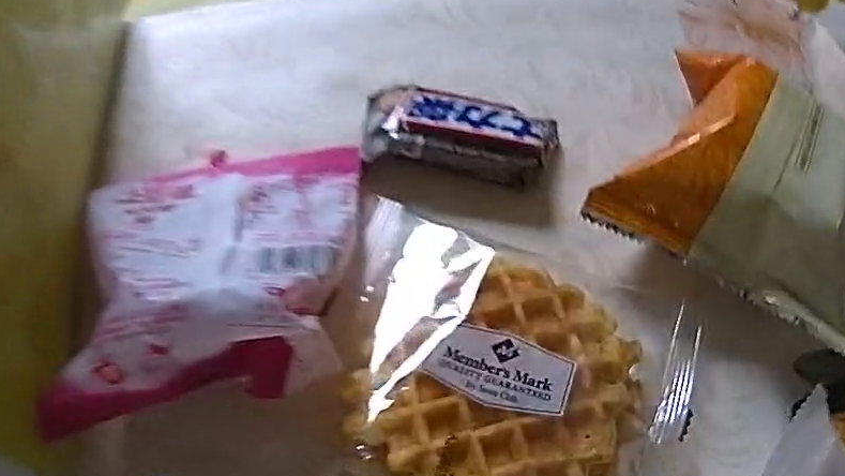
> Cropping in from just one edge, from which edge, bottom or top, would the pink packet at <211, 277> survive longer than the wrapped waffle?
bottom
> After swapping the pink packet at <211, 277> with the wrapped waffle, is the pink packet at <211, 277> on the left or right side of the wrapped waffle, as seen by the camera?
right
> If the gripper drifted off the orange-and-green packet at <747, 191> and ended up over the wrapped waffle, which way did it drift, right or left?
left
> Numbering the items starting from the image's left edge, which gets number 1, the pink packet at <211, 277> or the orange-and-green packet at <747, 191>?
the pink packet
